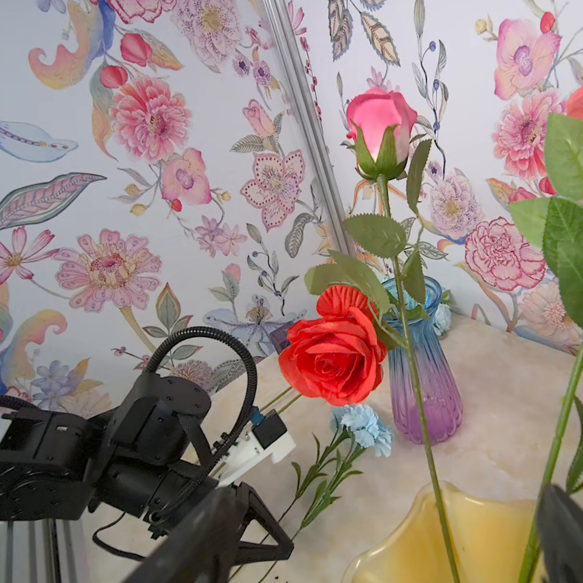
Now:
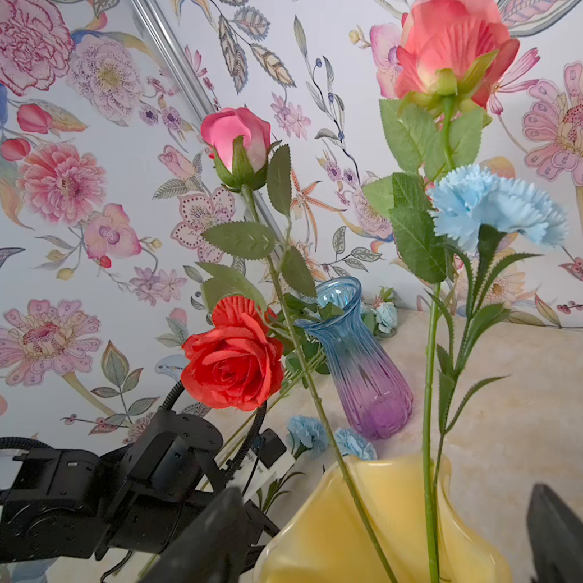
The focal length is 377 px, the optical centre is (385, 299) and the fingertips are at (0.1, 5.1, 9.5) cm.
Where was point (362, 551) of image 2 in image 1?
out of view
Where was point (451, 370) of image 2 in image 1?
out of view
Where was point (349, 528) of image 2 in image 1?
[432, 557]
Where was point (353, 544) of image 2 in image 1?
[433, 574]
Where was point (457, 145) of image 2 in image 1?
out of view
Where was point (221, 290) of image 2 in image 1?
[333, 276]
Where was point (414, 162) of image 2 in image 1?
[577, 189]
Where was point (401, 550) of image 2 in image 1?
out of view
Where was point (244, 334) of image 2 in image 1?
[357, 332]
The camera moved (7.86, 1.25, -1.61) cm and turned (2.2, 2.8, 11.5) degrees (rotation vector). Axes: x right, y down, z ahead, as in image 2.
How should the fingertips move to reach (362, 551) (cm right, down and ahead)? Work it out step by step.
Same point in image 1: out of view, so can't triangulate
Depth by eye ~ 26.5 cm
Right of the camera ~ -1.6 cm
Down from the camera ~ 16.6 cm
From the fingertips = (right, down, depth) - fingertips = (-1.6, 16.6, 26.5) - (0.1, 5.1, 9.5) = (-1.7, 11.5, 17.0) cm
Is that point where the fingertips would close? no
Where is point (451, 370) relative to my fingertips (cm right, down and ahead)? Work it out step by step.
Same point in image 1: out of view, so can't triangulate
Depth by eye ~ 23.2 cm
Right of the camera ~ 4.1 cm
Down from the camera ~ 4.1 cm
From the fingertips = (right, down, depth) - fingertips = (4.1, 4.1, 23.2) - (0.1, 5.1, 9.5) = (4.0, -1.0, 13.7) cm
Is that point where the fingertips would close? no
